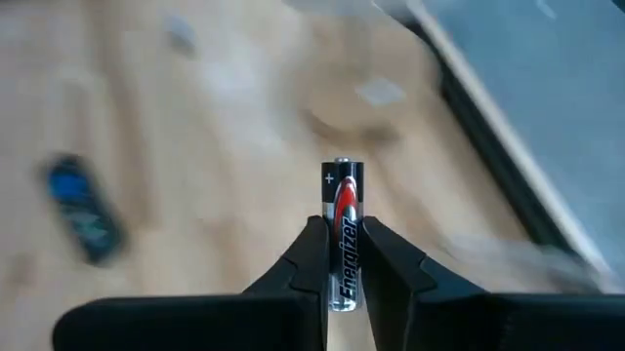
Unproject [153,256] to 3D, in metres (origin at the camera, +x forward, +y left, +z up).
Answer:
(0.309, 0.162, -0.079)

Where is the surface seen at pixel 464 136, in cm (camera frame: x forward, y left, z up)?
(30.7, -14.0, 3.8)

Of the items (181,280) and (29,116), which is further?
(29,116)

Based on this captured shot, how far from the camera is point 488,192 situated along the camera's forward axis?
0.945 feet

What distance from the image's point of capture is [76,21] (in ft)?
1.40

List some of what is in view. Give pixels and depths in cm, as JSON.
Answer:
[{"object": "black-and-red battery", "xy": [342, 199], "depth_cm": 9.8}]

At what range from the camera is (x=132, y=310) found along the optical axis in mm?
34

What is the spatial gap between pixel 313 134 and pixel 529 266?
0.23 metres

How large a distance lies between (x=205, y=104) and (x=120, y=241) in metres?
0.17

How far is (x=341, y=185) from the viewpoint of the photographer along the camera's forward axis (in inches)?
3.88

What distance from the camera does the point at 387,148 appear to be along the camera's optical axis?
31.4 cm

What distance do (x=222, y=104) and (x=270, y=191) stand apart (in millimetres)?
119

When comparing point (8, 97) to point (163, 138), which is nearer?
point (163, 138)

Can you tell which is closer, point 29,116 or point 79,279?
point 79,279

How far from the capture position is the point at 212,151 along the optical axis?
33.8cm

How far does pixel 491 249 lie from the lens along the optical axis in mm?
273

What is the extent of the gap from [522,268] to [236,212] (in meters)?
0.26

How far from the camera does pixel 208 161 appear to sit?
33.5 centimetres
